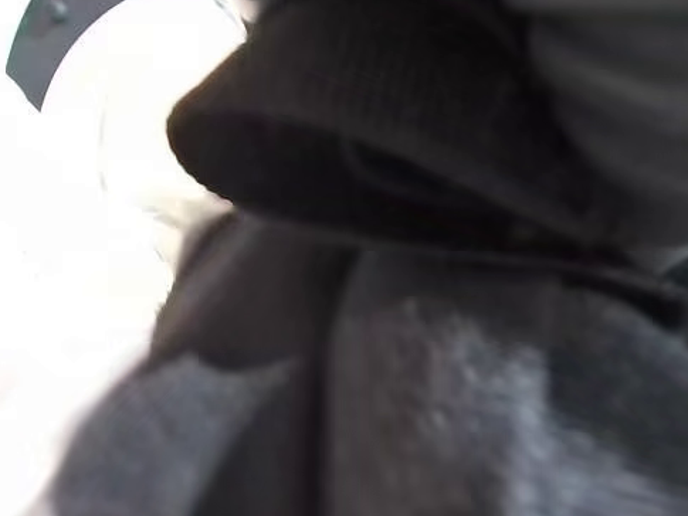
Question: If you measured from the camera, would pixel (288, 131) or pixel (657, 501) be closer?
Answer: Pixel (657, 501).

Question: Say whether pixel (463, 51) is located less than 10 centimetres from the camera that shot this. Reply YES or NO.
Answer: YES.

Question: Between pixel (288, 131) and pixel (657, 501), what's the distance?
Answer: Approx. 8.0 centimetres.

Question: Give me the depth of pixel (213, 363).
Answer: Approx. 7.0 centimetres.

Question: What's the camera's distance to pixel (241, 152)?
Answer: Approx. 8.0 centimetres.

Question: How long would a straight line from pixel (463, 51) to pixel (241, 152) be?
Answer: Approx. 4.2 centimetres.

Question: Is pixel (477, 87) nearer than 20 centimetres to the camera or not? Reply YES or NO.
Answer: YES.

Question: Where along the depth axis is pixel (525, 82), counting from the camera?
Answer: Approx. 7.4 centimetres.

